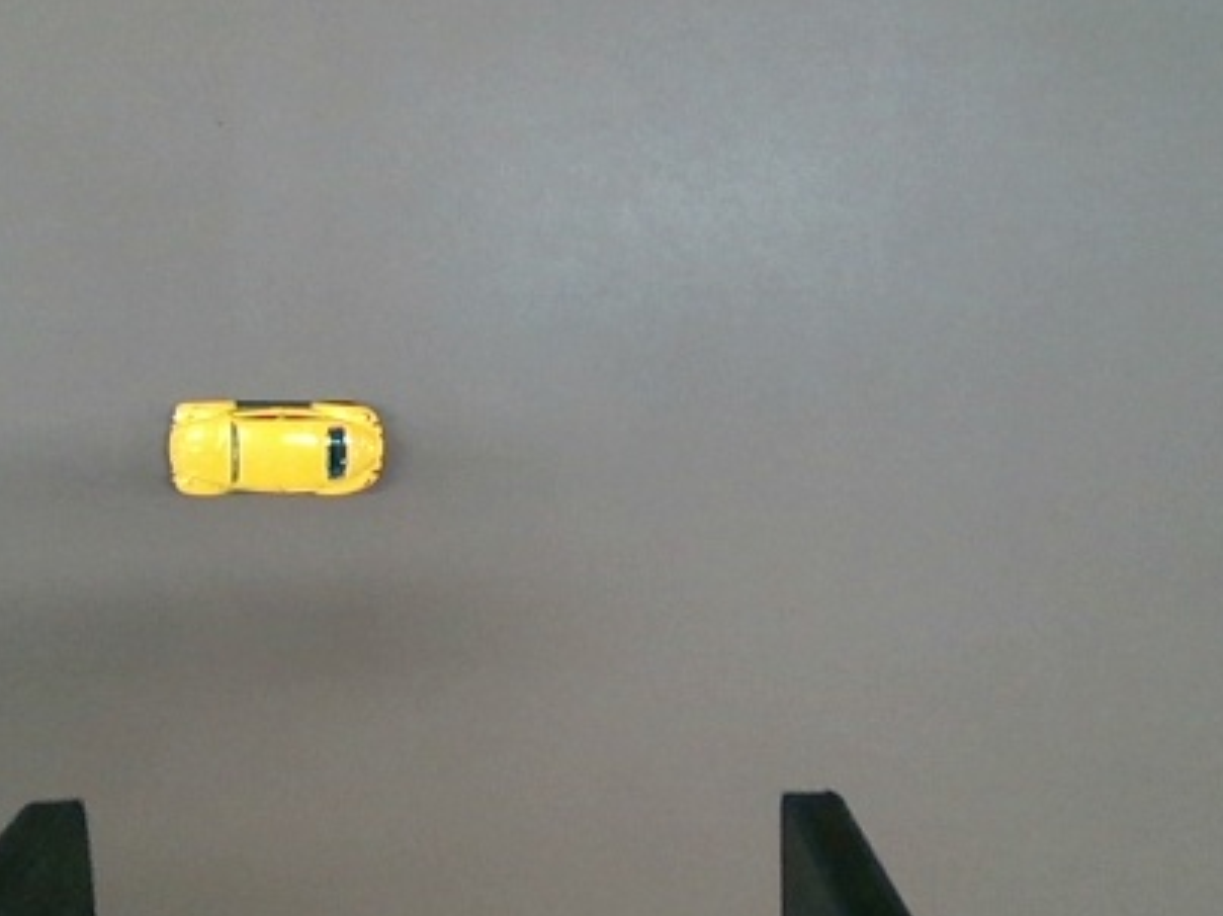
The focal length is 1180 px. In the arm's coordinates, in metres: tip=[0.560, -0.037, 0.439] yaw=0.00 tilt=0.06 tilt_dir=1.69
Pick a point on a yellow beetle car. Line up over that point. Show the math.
Yellow beetle car: at (238, 444)
Going straight down, the gripper lands at: (494, 452)
Error right in the image ≈ -0.124 m
Error up in the image ≈ 0.009 m
Image right, in the arm's axes = (cos(yaw), sin(yaw)) = (cos(0.00), sin(0.00)) = (1.000, 0.000)
Image up, in the arm's axes = (-sin(yaw), cos(yaw)) = (0.000, 1.000)
Move = error right * image right + error up * image up = -0.124 * (1.000, 0.000) + 0.009 * (0.000, 1.000) = (-0.124, 0.009) m
Goal = tip + move = (0.560, -0.037) + (-0.124, 0.009) = (0.436, -0.028) m
Length of the move = sqrt((-0.124)^2 + 0.009^2) = 0.124 m
Lined up to begin with (within 0.02 m)? 0.124 >= 0.02, so no
